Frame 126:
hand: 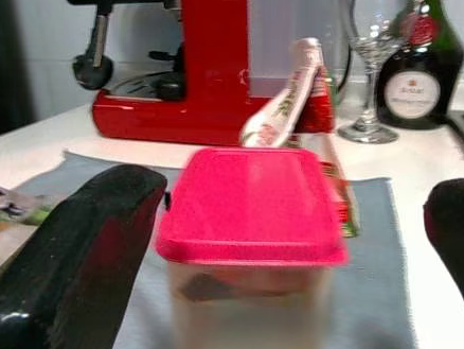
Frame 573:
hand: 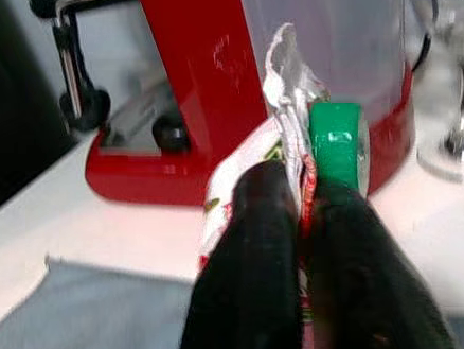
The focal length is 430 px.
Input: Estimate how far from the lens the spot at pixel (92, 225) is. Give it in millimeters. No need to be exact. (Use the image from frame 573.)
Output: Approximately 349 millimeters.
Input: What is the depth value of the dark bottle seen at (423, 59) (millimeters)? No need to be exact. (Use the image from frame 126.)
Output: It's 435 millimeters away.
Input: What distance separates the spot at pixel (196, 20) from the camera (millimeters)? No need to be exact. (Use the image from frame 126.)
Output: Its depth is about 395 millimeters.
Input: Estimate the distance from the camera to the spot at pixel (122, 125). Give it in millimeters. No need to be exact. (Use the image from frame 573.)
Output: Depth: 394 millimeters.
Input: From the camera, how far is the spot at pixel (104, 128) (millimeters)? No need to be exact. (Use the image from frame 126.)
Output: 460 millimeters, roughly.
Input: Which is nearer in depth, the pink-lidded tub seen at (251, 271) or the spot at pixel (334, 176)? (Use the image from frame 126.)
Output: The pink-lidded tub seen at (251, 271), I think.
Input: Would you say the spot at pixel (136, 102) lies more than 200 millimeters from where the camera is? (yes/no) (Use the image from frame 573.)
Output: yes
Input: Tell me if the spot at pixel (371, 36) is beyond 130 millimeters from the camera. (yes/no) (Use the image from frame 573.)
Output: yes
